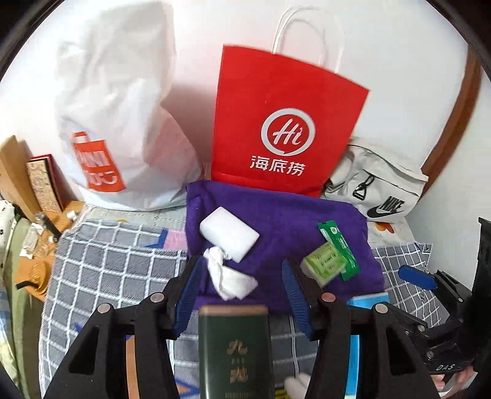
### If I'm setting the red bag seen at (287,115) down, will it need more room than the white sponge block seen at (220,227)?
Yes.

### If this photo were flipped left to right, which half would the part of the white plastic bag seen at (130,157) appear in, left or right?
Right.

